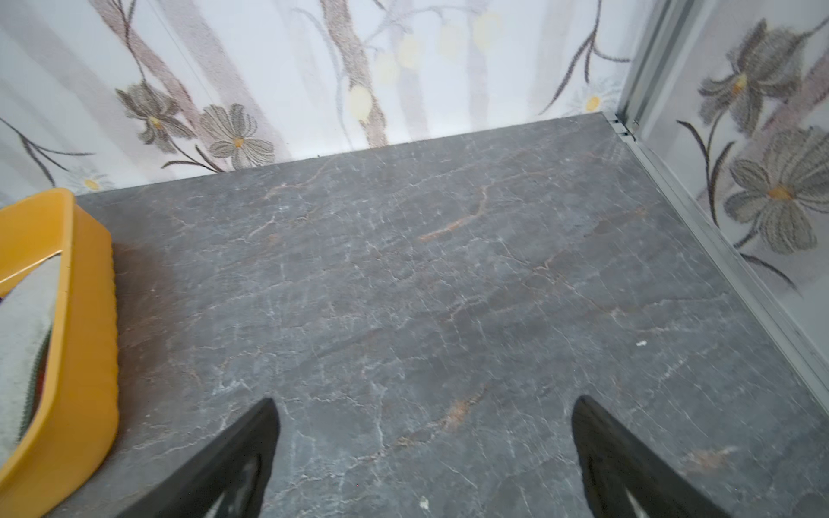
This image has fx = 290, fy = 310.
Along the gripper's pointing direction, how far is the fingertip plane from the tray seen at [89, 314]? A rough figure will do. Around 15 centimetres to go.
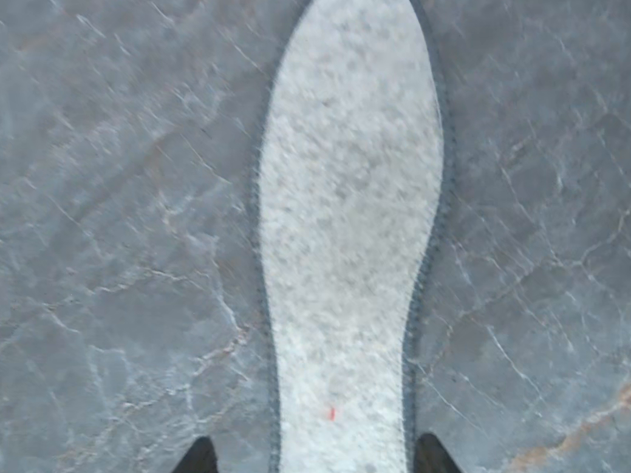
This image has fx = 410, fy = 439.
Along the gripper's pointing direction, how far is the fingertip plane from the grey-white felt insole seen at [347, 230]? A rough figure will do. Around 8 centimetres to go.
